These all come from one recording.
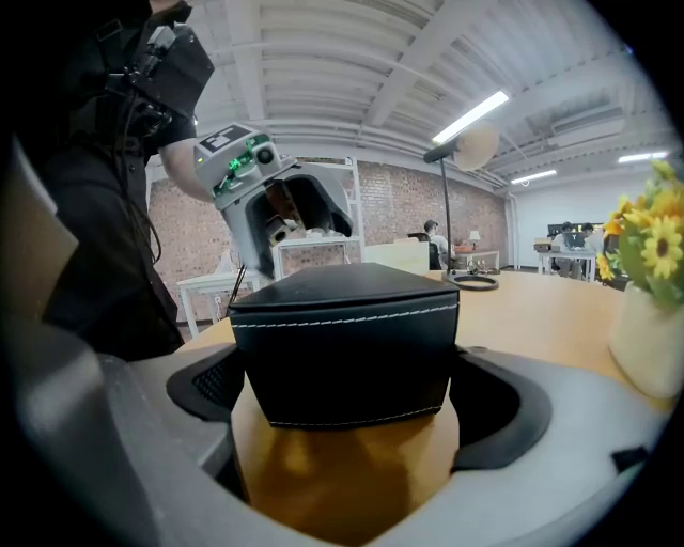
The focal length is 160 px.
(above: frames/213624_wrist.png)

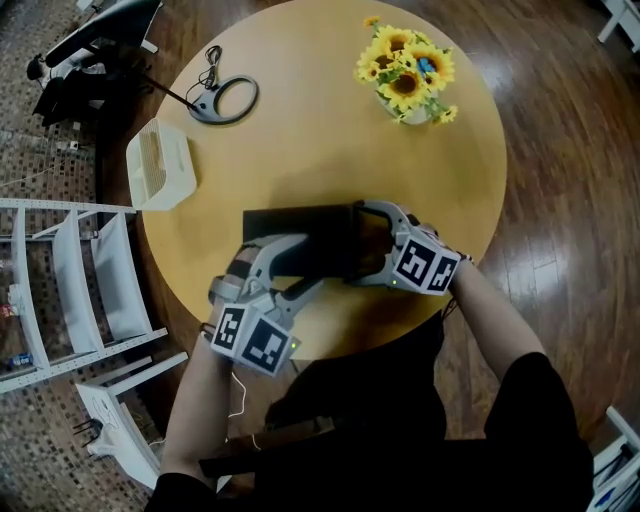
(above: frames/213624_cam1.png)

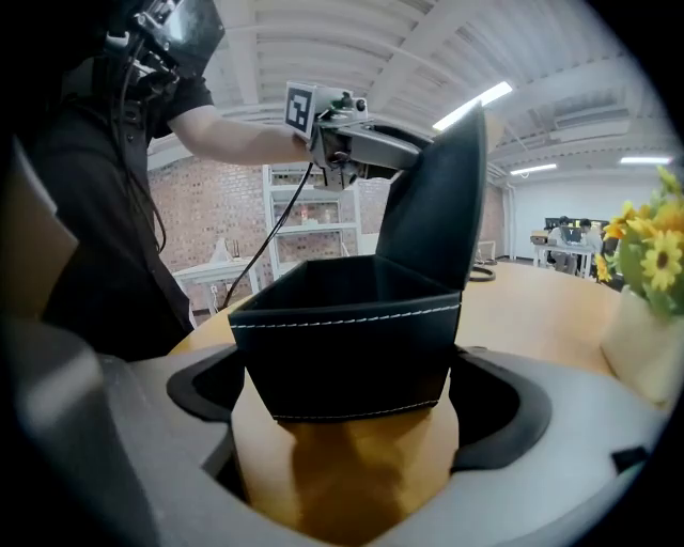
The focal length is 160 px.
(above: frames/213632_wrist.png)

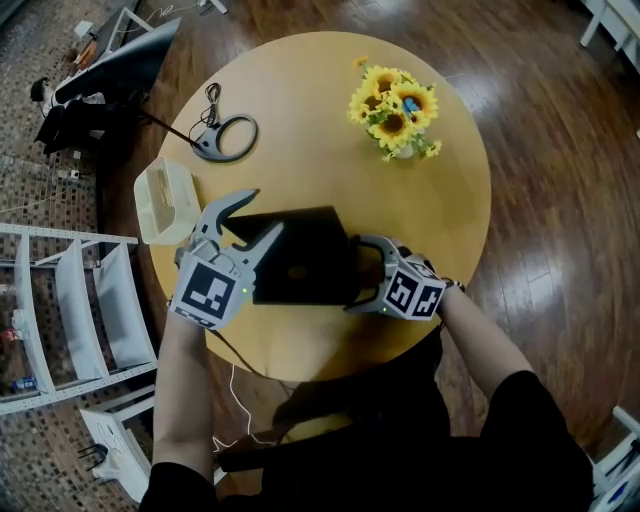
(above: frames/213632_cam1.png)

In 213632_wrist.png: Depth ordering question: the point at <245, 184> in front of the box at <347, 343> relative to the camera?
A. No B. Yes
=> A
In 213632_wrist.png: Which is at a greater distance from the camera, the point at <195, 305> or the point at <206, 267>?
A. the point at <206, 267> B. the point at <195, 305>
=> B
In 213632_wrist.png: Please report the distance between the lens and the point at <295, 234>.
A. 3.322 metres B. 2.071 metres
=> B
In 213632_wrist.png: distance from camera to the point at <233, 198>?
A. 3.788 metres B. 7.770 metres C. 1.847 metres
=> C
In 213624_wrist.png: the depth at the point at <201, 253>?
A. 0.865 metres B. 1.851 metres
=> B
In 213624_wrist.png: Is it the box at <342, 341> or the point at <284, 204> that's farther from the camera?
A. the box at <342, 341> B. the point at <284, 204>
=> B
